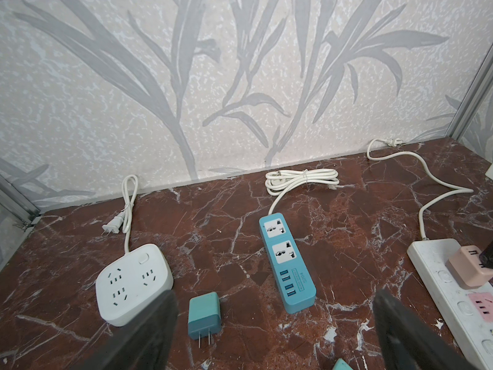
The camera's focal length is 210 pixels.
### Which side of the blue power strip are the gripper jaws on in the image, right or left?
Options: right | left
left

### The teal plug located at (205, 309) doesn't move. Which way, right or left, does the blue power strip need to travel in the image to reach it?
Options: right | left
left

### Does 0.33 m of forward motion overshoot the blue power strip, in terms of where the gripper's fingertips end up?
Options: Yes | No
Yes

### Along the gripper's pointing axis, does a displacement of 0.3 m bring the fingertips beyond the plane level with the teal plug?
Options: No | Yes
Yes

